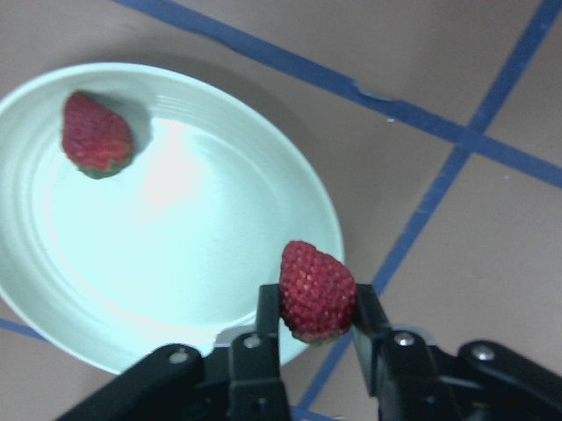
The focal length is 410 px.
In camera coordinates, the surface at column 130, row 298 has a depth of 256 mm.
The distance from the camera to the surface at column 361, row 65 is 191 mm.
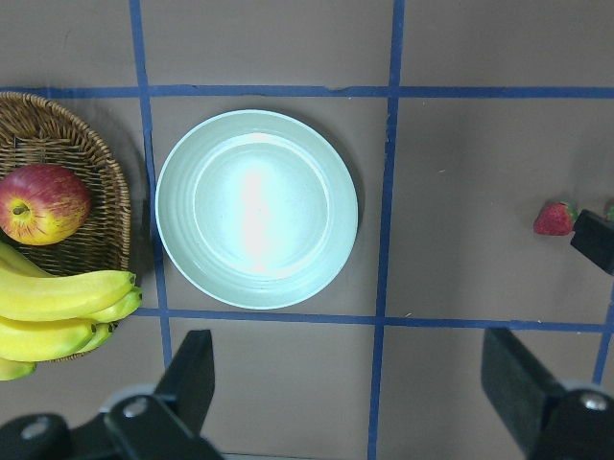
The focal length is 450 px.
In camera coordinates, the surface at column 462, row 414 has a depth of 513 mm.
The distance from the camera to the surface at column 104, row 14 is 416 mm.
